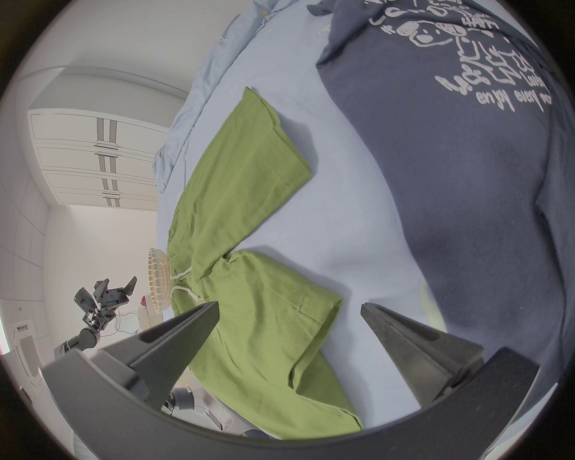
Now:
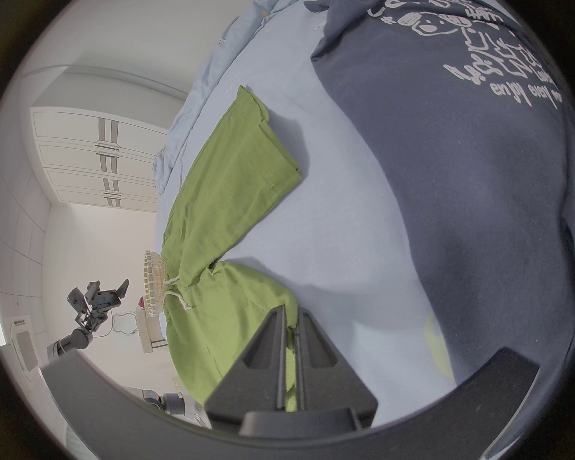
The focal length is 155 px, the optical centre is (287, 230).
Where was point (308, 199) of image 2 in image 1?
[318, 193]
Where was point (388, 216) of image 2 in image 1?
[385, 205]
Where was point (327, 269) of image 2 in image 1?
[336, 250]
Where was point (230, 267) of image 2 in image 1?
[248, 254]
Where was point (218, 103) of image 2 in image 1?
[222, 102]
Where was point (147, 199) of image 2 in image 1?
[146, 198]
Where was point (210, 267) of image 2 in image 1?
[224, 257]
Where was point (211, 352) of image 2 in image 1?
[224, 340]
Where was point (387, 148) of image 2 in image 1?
[384, 151]
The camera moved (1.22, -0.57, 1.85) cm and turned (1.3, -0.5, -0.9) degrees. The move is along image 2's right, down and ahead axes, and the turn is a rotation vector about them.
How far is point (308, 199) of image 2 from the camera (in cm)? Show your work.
Match in image 1: (318, 193)
Lens distortion: small
With the camera's turn undone = (318, 193) rotated by (-1.3, 0.5, 0.9) degrees = (320, 197)
Parallax in x = 320 - 308 = 12 px
Pixels from centre = 320 - 287 = 33 px
Depth = (focal length · move right - pixels from centre · move ahead) / parallax = (155 · 1.22 - 33 · 1.85) / 12 = (189.1 - 61.05) / 12 = 128.05 / 12 = 10.7 cm
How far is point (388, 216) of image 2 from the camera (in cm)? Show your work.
Match in image 1: (385, 205)
Lens distortion: too large to triangulate
Estimated depth ≈ 7.0 cm
